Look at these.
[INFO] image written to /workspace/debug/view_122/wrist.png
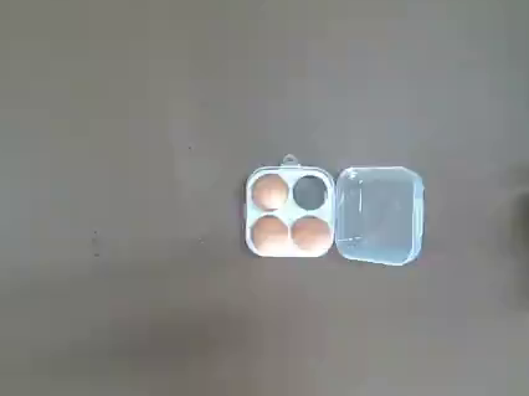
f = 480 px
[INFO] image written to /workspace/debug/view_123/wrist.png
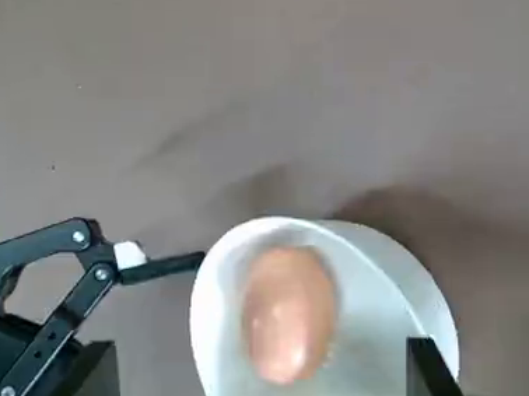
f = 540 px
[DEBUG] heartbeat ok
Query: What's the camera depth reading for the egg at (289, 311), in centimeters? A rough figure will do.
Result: 21
